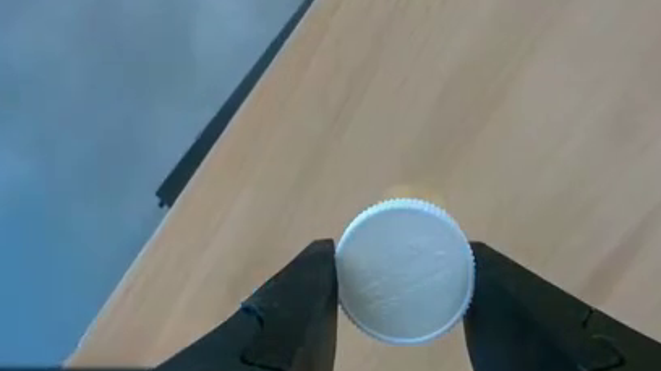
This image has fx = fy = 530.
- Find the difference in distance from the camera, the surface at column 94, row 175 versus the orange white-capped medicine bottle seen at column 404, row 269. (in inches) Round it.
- Roughly 48 inches.
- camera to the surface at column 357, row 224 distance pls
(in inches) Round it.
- Roughly 4 inches.
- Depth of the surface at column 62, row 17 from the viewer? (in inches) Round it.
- Roughly 55 inches.
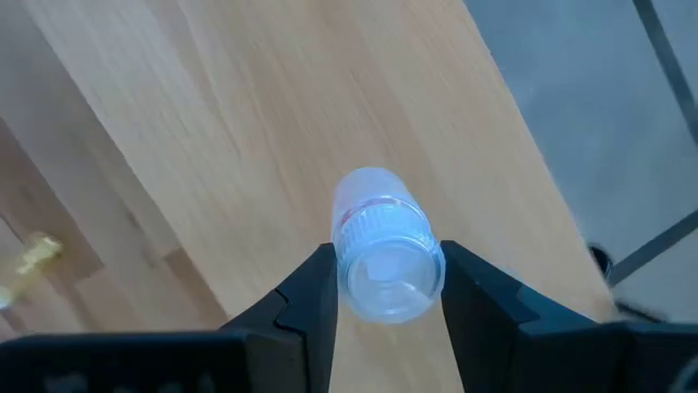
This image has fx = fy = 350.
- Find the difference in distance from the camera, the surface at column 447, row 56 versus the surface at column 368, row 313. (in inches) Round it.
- Roughly 4 inches.
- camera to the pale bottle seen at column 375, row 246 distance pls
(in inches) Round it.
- Roughly 4 inches.
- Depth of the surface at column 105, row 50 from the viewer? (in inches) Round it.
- Roughly 6 inches.
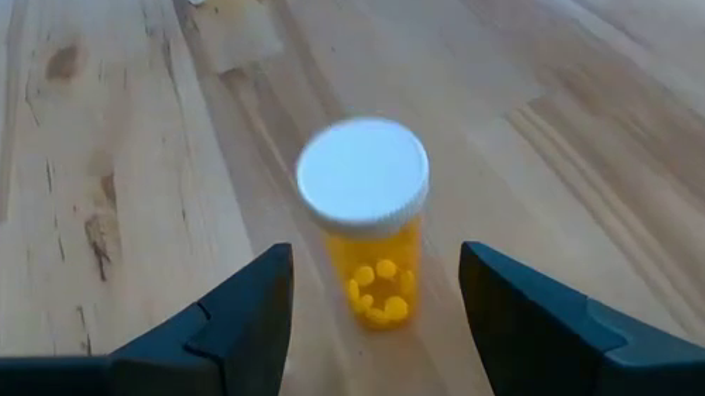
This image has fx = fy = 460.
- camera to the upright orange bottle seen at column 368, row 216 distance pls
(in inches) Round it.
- Roughly 3 inches.
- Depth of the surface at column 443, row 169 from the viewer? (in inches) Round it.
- Roughly 6 inches.
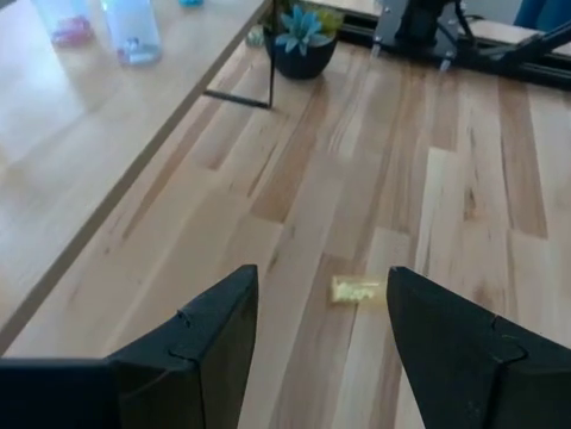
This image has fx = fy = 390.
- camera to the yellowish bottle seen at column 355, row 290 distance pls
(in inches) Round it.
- Roughly 14 inches.
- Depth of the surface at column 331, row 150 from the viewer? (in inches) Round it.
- Roughly 18 inches.
